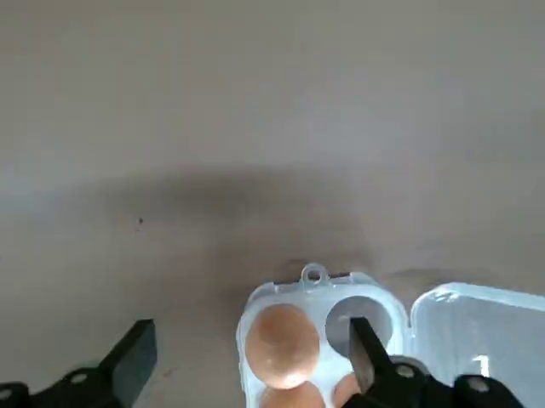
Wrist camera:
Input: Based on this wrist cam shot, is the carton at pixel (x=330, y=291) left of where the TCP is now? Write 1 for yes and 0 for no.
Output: 0
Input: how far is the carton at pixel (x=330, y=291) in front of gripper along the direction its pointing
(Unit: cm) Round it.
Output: 5 centimetres.
